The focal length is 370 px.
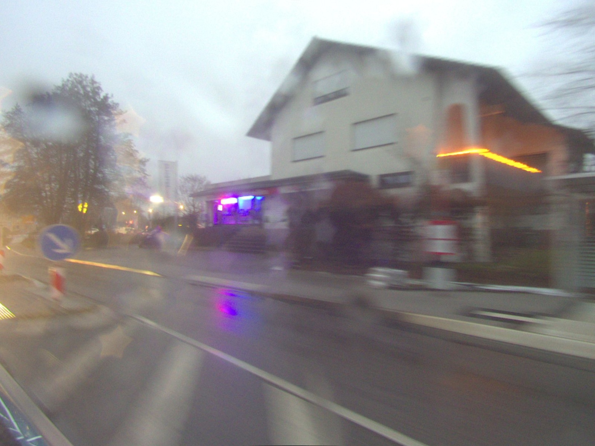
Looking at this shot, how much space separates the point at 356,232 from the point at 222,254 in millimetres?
9228

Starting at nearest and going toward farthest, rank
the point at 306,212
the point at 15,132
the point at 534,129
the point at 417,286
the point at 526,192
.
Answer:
the point at 417,286 < the point at 526,192 < the point at 306,212 < the point at 534,129 < the point at 15,132

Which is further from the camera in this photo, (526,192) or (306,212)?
(306,212)

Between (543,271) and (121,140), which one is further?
(121,140)

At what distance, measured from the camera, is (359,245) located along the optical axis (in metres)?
13.7

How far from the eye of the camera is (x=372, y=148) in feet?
57.4

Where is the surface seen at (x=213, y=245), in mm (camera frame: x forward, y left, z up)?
(22466, 5077, -1350)

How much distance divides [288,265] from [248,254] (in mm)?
5997

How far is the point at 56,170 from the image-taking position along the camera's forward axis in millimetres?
34951

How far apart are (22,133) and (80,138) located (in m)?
12.2

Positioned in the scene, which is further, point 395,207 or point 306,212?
point 306,212

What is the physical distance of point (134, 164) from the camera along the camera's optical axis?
39.8m

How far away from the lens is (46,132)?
114ft

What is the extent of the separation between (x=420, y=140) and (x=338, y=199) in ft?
17.5

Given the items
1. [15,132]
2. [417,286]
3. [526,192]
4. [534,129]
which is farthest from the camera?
[15,132]

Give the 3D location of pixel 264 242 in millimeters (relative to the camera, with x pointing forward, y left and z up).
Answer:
(20200, 1779, -1051)

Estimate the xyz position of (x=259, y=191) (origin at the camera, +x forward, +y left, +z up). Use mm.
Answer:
(21439, 2209, 1752)

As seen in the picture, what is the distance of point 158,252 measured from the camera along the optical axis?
24.7 meters

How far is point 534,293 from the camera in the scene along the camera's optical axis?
28.1 ft

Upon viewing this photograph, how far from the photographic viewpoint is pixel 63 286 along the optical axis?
33.1 feet

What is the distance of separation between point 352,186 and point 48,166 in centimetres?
3014

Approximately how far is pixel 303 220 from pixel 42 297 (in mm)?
8978

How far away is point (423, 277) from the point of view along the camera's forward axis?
11.2m
